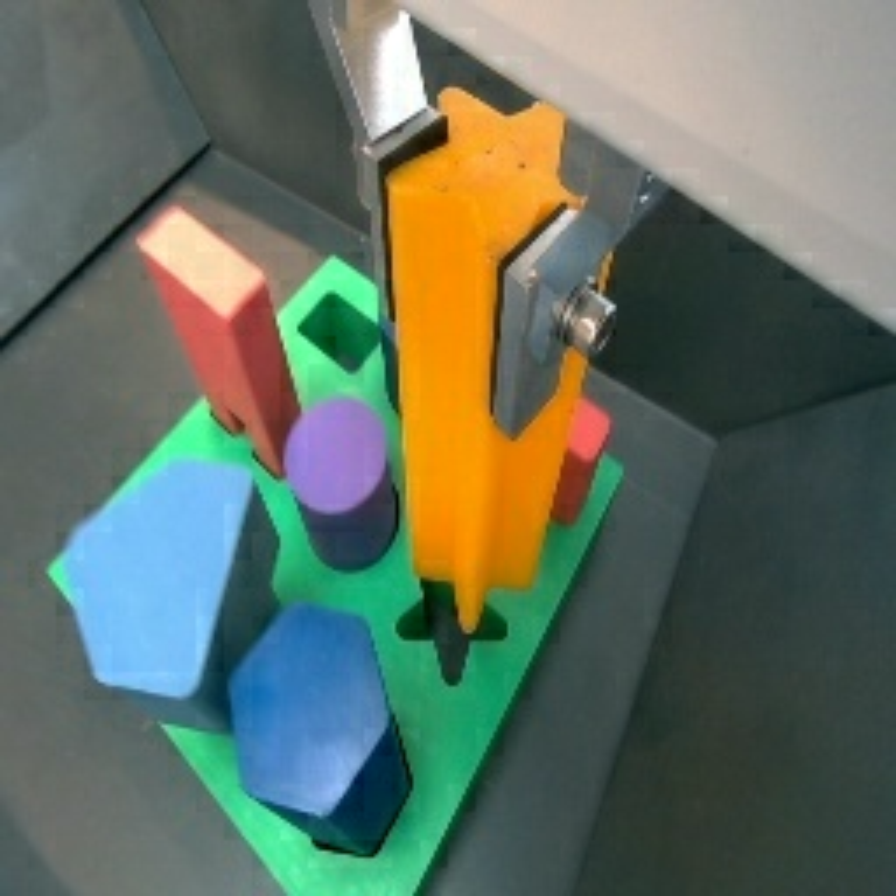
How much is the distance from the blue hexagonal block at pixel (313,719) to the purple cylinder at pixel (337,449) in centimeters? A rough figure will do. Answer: 12 cm
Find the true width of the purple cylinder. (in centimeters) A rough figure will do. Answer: 4 cm
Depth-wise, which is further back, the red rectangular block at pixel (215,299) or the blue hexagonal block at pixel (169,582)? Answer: the red rectangular block
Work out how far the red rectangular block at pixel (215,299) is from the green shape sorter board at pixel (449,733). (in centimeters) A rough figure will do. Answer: 18 cm
